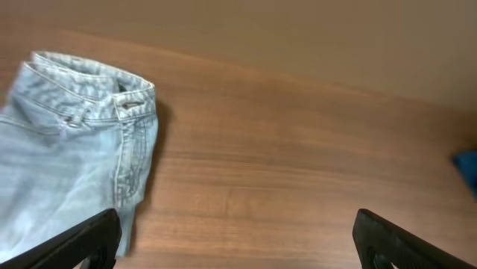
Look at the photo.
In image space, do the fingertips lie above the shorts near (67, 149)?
no
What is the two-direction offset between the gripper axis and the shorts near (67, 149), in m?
0.243 m to the left, 0.096 m down
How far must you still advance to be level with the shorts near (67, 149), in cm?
22.5 cm
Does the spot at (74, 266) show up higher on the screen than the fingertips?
no
